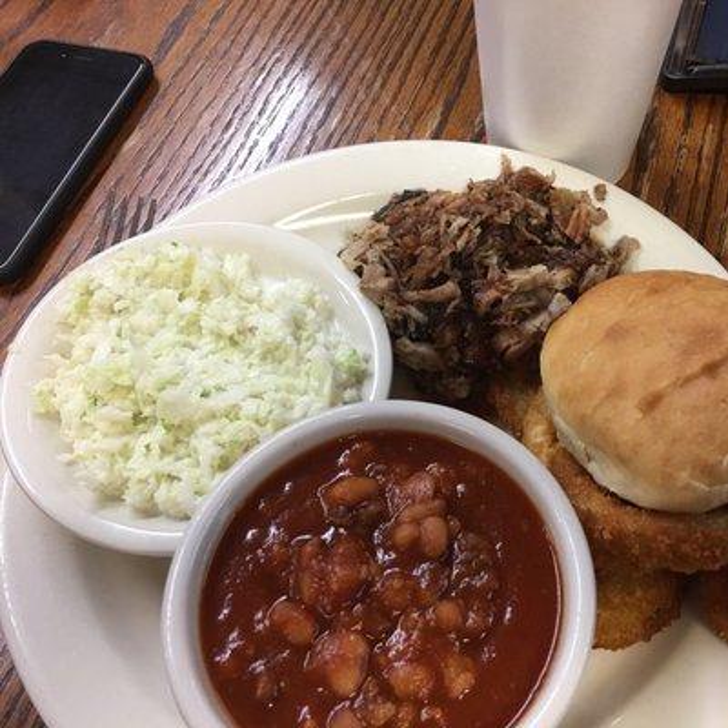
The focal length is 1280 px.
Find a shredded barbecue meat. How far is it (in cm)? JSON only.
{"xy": [479, 272], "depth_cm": 43.7}
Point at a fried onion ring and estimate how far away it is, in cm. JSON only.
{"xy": [659, 526], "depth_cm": 38.0}
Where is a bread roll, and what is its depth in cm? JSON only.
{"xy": [697, 388], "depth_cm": 36.7}
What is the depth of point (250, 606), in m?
0.349
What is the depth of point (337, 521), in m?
0.355
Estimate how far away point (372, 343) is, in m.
0.421
